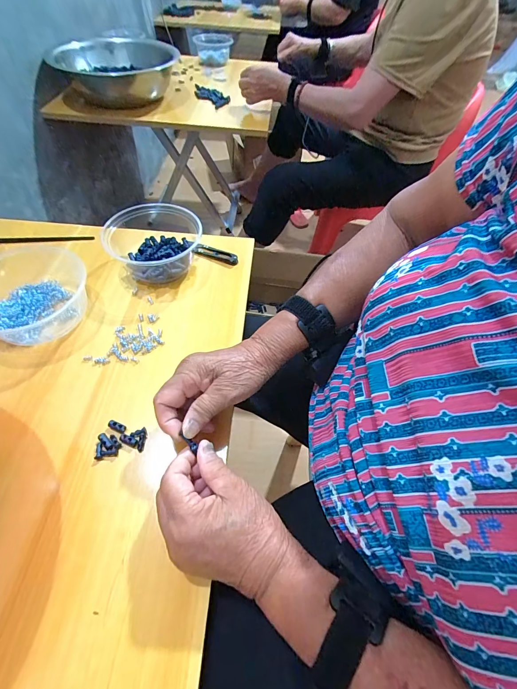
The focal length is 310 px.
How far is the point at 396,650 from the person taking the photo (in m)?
0.191

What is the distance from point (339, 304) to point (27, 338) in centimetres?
37.7

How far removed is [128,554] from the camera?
274 mm

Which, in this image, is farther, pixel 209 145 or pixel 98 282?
pixel 209 145

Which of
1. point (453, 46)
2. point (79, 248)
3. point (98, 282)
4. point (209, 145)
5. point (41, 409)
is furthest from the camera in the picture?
point (209, 145)

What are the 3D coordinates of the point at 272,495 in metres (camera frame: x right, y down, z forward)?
(0.033, 0.371, 0.764)

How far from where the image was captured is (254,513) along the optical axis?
246 mm

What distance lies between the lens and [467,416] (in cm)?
17.1

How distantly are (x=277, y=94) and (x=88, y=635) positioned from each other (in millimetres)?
1113

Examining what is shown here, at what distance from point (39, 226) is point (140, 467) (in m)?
0.452

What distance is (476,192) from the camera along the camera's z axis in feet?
0.729

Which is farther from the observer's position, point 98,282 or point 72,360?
point 98,282

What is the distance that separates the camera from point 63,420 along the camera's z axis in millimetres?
340

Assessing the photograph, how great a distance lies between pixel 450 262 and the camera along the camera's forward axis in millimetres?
193

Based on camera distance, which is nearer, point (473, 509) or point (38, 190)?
point (473, 509)

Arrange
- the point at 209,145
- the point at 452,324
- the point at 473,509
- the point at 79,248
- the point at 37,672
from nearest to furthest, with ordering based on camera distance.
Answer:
1. the point at 473,509
2. the point at 452,324
3. the point at 37,672
4. the point at 79,248
5. the point at 209,145

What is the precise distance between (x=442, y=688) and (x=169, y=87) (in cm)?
125.7

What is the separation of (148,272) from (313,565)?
0.395m

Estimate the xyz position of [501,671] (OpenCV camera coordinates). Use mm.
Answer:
(109, 146, 140)

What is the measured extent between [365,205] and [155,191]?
0.975 metres

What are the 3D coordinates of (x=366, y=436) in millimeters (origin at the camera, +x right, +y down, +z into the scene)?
(83, 71, 241)

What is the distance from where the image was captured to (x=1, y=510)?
0.942 ft

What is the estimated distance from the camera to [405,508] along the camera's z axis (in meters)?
0.196
